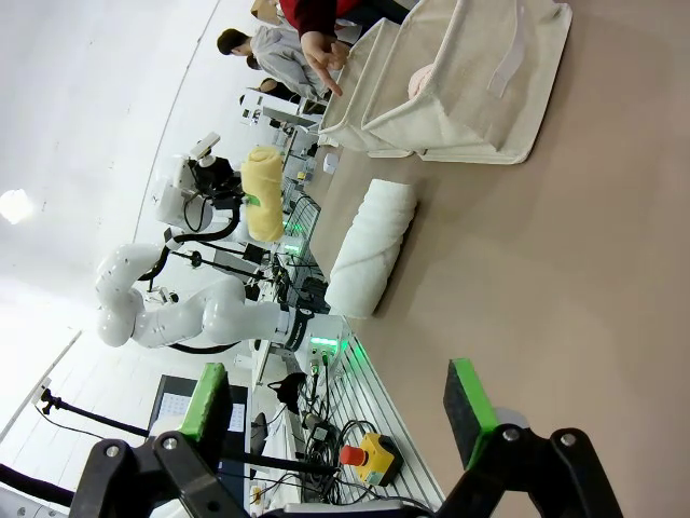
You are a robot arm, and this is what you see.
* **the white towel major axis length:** 0.214 metres.
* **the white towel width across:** 0.085 metres.
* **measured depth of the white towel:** 0.562 metres.
